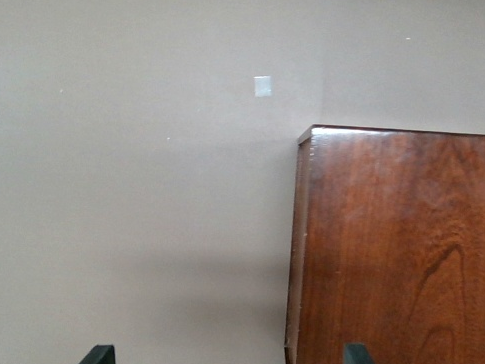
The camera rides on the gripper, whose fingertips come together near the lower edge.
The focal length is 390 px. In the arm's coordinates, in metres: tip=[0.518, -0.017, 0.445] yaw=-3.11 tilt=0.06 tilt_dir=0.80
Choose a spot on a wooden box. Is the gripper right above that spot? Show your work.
Wooden box: at (423, 228)
Going straight down, the gripper lands at: (260, 209)
Error right in the picture: about 0.174 m
Error up in the picture: about 0.005 m, ignoring height (the point only appears below the landing spot because of the viewpoint)
Picture right, in the arm's axes = (cos(yaw), sin(yaw)) = (cos(-3.11), sin(-3.11)) = (-1.000, -0.032)
Picture up, in the arm's axes = (-sin(yaw), cos(yaw)) = (0.032, -1.000)
Move = error right * picture right + error up * picture up = 0.174 * (-1.000, -0.032) + 0.005 * (0.032, -1.000) = (-0.174, -0.011) m
Goal = tip + move = (0.518, -0.017) + (-0.174, -0.011) = (0.344, -0.028) m
Length of the move = sqrt((-0.174)^2 + (-0.011)^2) = 0.174 m
Lined up (within 0.02 m)? 0.174 >= 0.02, so no
